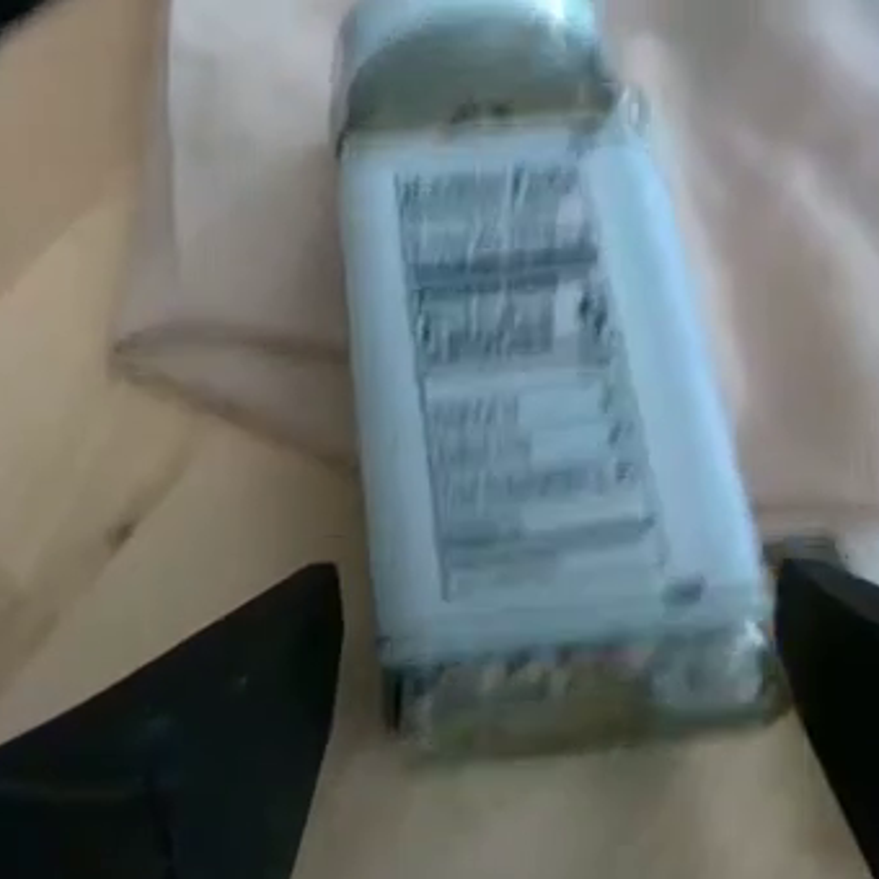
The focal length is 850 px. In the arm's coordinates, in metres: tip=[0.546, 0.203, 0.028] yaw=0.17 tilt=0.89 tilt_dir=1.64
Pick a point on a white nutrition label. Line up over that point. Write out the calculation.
White nutrition label: pixel (544, 492)
Where the gripper would land: (552, 609)
Offset right in the picture ≈ -0.007 m
Offset up in the picture ≈ 0.003 m
Picture right, in the arm's axes = (cos(yaw), sin(yaw)) = (cos(0.17), sin(0.17)) = (0.986, 0.169)
Picture up, in the arm's axes = (-sin(yaw), cos(yaw)) = (-0.169, 0.986)
Move = offset right × picture right + offset up × picture up = -0.007 × (0.986, 0.169) + 0.003 × (-0.169, 0.986) = (-0.007, 0.002) m
Goal = tip + move = (0.546, 0.203) + (-0.007, 0.002) = (0.539, 0.205) m
Length of the move = √((-0.007)² + 0.002²) = 0.007 m
Lined up already (within 0.02 m)? 0.007 < 0.02, so yes
